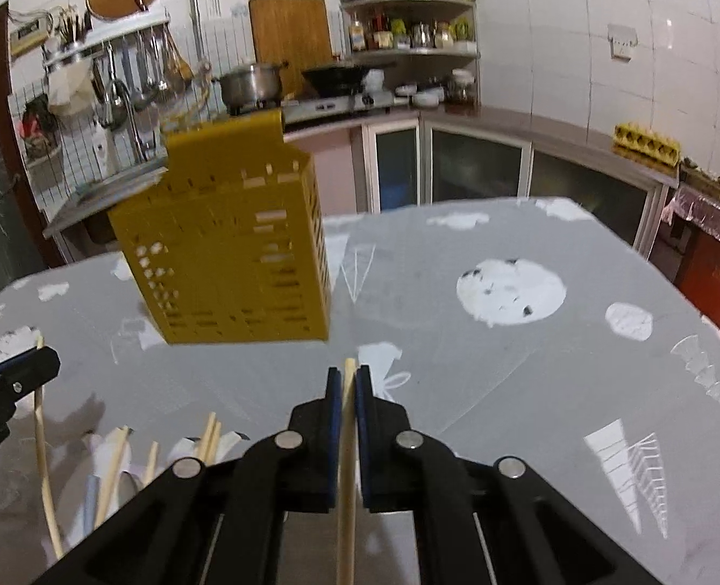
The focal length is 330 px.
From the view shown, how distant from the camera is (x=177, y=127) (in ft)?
3.828

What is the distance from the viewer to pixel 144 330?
0.893 ft

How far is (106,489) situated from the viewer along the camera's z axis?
14.6 cm

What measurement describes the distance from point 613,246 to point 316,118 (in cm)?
112.0

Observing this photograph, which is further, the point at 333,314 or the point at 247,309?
the point at 333,314

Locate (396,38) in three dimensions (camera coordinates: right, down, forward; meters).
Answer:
(0.213, -1.360, 1.394)

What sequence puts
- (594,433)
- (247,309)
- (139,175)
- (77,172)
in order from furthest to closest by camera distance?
(77,172) > (139,175) > (247,309) > (594,433)

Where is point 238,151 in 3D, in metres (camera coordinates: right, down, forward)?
(-0.098, -0.115, 0.240)

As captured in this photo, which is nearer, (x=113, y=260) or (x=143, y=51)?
(x=113, y=260)

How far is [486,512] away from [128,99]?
151.9 cm

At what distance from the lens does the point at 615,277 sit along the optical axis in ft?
0.941

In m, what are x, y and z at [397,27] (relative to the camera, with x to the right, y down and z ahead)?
(0.222, -1.449, 1.383)

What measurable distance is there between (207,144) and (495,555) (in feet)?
0.981

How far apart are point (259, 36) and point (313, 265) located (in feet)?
5.290

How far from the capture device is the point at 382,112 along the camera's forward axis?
1.263 m

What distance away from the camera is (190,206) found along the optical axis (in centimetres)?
18.9

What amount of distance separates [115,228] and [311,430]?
0.702 feet

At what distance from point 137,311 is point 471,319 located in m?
0.329

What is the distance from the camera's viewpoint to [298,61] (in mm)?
1367

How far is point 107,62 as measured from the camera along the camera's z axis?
2.648ft

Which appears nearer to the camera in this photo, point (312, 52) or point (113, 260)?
point (113, 260)

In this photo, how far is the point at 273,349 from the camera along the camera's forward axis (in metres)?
0.253

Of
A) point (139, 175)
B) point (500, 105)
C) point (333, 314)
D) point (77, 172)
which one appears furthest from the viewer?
point (500, 105)
